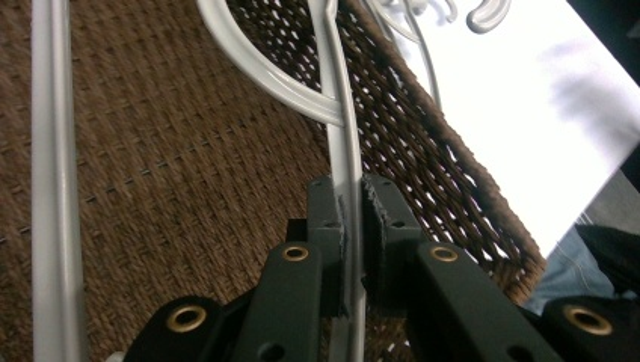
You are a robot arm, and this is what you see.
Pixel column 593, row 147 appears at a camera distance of 45 cm.
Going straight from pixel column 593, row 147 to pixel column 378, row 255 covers 53 cm.
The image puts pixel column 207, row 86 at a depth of 27 cm.
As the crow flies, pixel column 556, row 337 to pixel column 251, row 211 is 22 cm.
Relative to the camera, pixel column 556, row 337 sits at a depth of 5 cm.
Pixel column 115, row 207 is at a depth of 22 cm.
